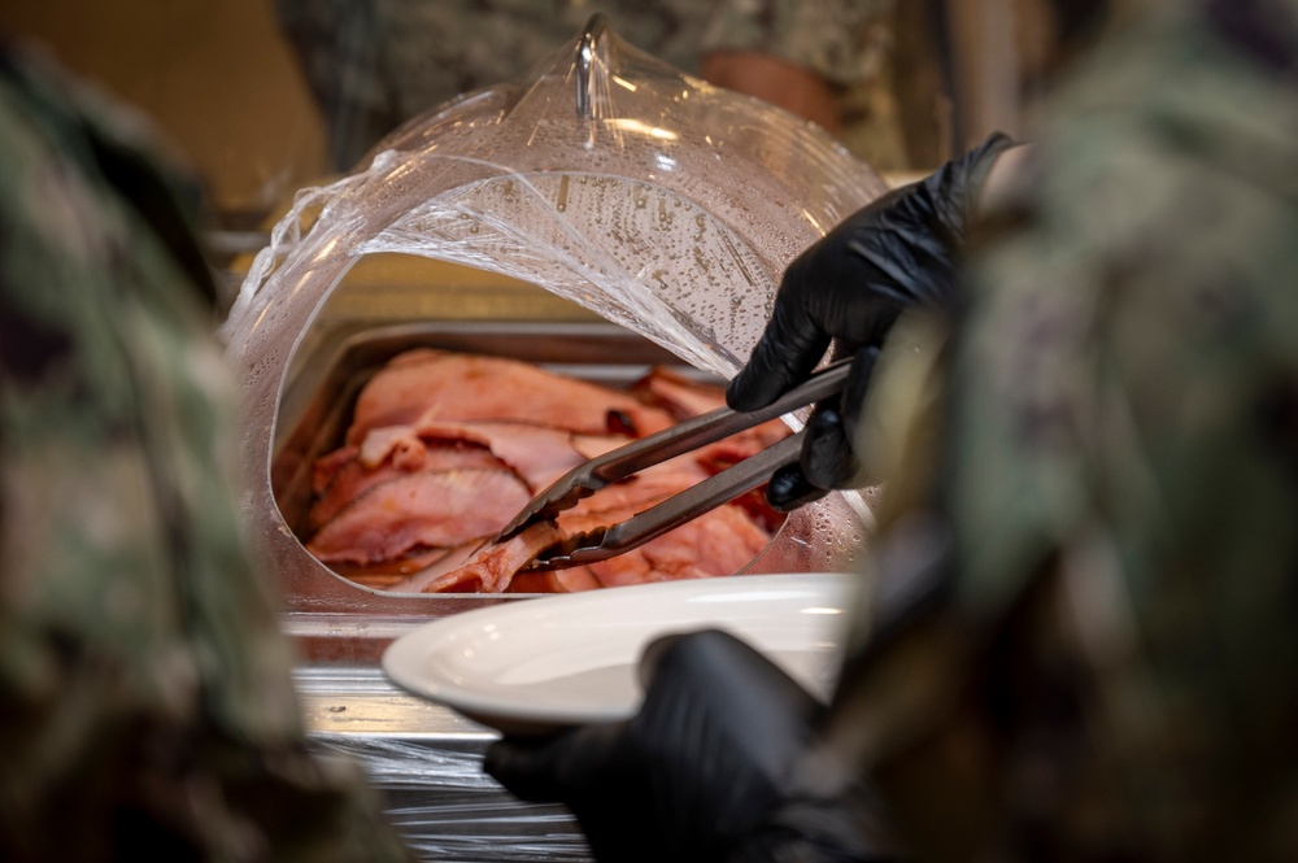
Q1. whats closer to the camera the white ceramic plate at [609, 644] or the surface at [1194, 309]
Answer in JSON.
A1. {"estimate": "surface at [1194, 309]"}

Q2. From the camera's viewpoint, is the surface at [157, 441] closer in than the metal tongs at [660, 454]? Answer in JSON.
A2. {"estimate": true}

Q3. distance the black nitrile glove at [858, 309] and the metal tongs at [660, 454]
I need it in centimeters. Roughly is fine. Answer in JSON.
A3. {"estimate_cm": 15}

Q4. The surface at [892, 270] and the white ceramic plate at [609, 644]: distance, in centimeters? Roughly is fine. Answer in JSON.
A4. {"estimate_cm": 23}

